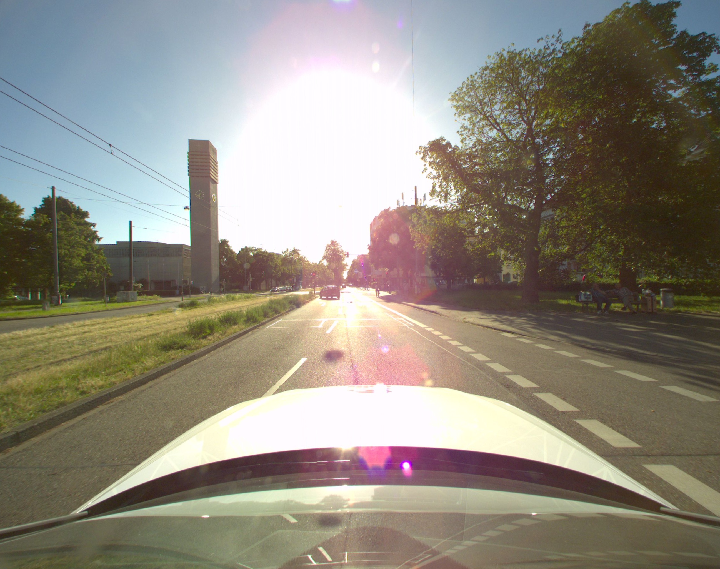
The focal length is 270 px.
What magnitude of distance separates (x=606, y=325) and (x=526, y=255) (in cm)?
666

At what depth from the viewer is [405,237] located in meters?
38.6

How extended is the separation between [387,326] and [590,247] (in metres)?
18.2

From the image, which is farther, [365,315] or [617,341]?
[365,315]

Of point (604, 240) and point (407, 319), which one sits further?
point (604, 240)

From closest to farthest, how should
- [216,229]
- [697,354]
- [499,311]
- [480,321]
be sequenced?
[697,354], [480,321], [499,311], [216,229]

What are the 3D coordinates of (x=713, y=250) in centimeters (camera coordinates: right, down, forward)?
(1267, -115, 979)

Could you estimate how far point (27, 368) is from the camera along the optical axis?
4.71m

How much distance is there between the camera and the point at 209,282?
70.3 metres

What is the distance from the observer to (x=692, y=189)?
12.9 meters

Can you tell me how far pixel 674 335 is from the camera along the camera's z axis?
6.79 m

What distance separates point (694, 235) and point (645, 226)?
1.57 metres

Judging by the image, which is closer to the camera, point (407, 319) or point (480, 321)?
point (480, 321)

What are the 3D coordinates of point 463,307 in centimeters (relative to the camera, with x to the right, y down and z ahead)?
(549, 134, 1509)

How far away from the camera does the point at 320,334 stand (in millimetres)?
7977

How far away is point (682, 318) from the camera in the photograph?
28.9 ft

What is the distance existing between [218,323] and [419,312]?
945cm

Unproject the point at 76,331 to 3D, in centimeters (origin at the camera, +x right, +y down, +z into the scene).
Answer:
(-984, 162, 918)

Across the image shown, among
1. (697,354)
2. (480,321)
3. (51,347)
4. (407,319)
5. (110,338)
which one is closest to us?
(697,354)

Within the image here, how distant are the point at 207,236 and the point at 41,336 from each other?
70.7 m

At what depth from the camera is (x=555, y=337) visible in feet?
23.8

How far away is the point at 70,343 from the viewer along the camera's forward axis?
695 centimetres

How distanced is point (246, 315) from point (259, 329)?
90.2 inches
